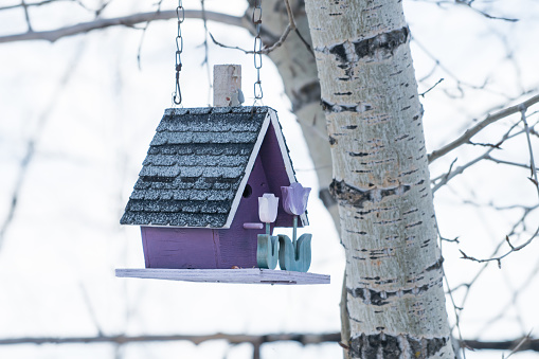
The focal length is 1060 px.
longest side of the shingled roof at pixel (198, 166) (cm): 22
real length of the white base platform at pixel (229, 276) (cm): 24
the decorative tulip ornament at pixel (301, 245) longest visible dimension (cm): 10
width of the birdhouse at pixel (212, 193) (cm): 22
depth to the white base platform at pixel (229, 276) (cm): 118
